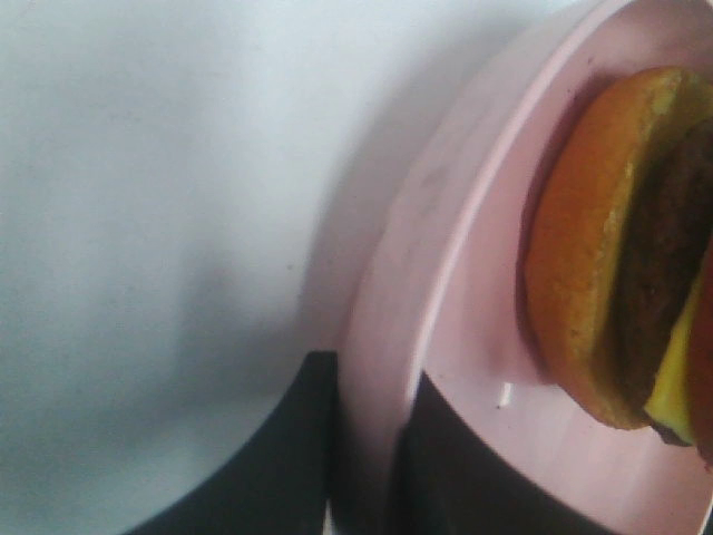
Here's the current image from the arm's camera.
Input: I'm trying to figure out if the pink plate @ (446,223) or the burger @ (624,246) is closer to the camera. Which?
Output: The pink plate
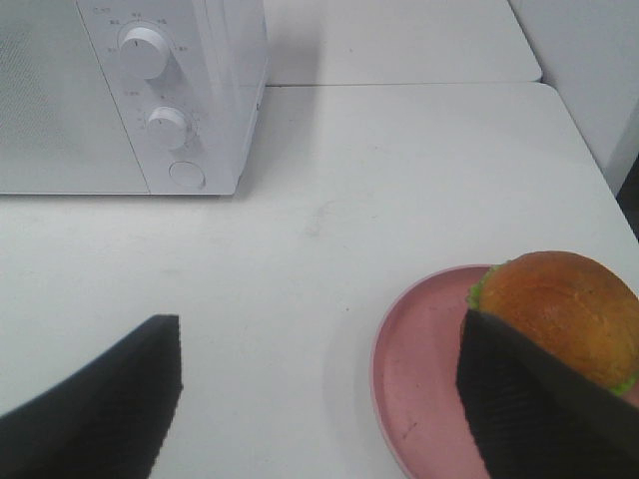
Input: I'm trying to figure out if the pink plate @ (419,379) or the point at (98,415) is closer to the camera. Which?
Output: The point at (98,415)
